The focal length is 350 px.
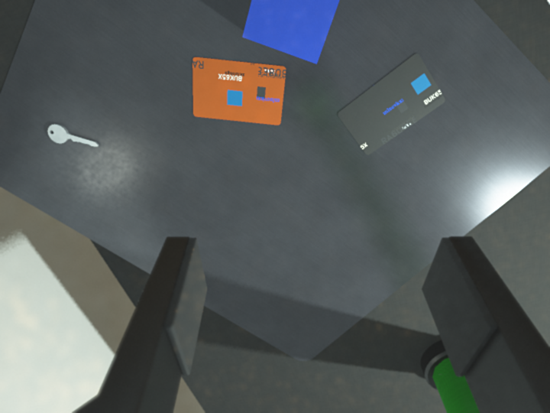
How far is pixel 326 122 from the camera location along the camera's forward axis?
0.337 m

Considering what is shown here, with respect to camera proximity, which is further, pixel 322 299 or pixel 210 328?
pixel 210 328

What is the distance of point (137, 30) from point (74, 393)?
26.39 inches

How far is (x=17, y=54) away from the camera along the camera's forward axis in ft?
1.055

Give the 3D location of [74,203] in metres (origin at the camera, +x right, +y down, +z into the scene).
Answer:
(-0.227, -0.004, 0.390)

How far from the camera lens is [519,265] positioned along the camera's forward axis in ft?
1.320

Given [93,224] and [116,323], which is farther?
[116,323]

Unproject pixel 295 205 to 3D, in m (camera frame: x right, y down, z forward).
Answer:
(0.022, -0.001, 0.379)

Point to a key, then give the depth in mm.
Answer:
(64,135), 351 mm

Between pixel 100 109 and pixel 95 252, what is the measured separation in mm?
566

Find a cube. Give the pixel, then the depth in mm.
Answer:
(291, 25), 249 mm

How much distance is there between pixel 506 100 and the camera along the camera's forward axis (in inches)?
12.62

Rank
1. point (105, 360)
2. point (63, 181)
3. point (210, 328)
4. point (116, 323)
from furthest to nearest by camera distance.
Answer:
1. point (116, 323)
2. point (105, 360)
3. point (210, 328)
4. point (63, 181)

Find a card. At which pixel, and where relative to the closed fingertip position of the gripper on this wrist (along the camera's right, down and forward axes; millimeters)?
[237,90], offset (-46, -126, 229)

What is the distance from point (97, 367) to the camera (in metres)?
0.724

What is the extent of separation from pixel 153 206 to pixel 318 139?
7.76 inches

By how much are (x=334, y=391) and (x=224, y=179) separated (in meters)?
0.370

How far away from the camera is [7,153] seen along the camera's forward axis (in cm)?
36.7

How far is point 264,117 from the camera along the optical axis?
0.337 m

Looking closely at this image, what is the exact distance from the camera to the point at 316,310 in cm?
44.6
